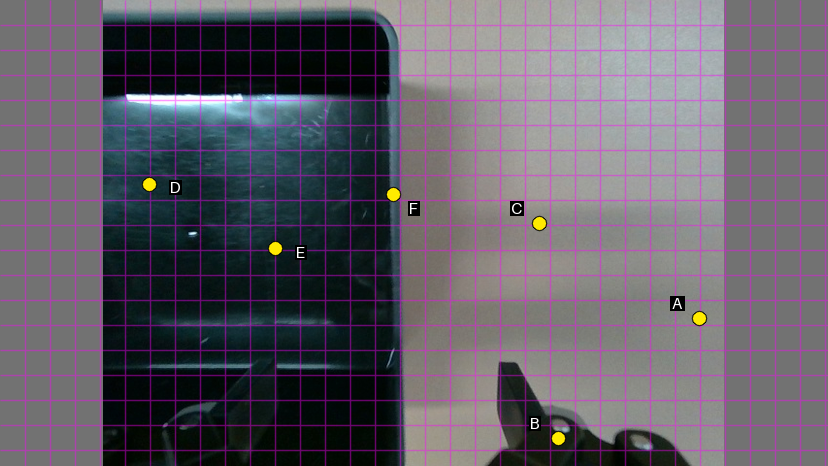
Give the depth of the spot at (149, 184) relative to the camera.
10.7 in.
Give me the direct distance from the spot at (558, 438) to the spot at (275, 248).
9.4 in.
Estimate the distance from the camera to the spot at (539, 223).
11.0 in.
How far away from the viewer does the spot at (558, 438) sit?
3.9 in.
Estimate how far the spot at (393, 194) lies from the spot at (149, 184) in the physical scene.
8.4 in.
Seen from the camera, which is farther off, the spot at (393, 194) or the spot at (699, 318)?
The spot at (699, 318).
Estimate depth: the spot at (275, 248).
11.2 in.
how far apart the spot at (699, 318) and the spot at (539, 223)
6.1 in.
